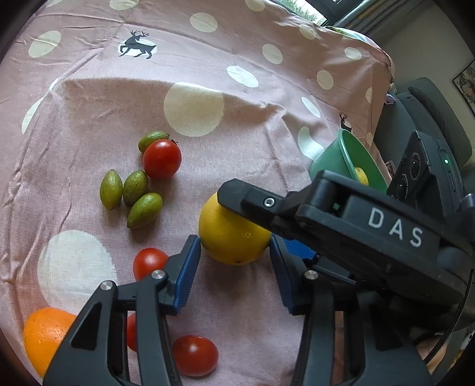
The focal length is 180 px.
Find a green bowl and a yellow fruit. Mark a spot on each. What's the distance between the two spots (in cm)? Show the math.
Green bowl: pixel (345, 154), depth ≈ 16.0 cm
Yellow fruit: pixel (233, 240), depth ≈ 10.4 cm
Difference in the image plane ≈ 13.1 cm
Depth difference = 16.0 - 10.4 = 5.6 cm
Distance = √(difference in the image plane² + depth difference²) = √(13.1² + 5.6²) = 14.2 cm
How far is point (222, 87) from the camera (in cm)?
23.7
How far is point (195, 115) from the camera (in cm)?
17.2
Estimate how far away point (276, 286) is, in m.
0.145
